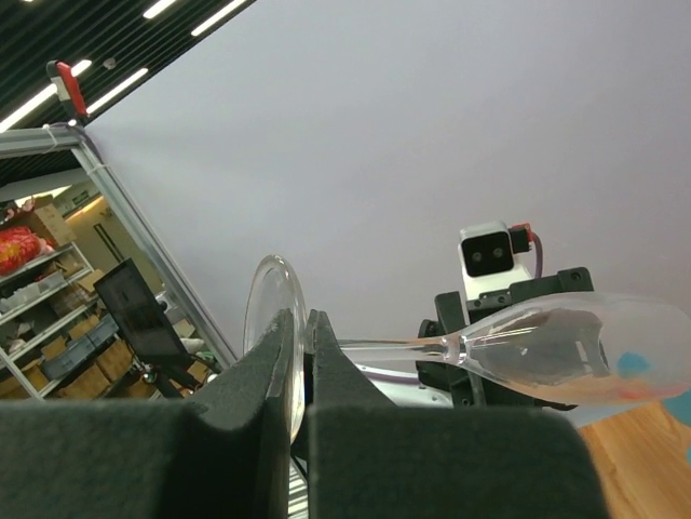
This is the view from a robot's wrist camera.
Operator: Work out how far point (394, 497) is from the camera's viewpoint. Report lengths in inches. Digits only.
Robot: 1
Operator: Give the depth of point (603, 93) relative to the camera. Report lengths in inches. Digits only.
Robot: 29
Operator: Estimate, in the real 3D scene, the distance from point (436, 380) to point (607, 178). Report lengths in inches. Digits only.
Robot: 21
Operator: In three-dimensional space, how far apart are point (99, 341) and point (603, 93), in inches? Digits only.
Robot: 171
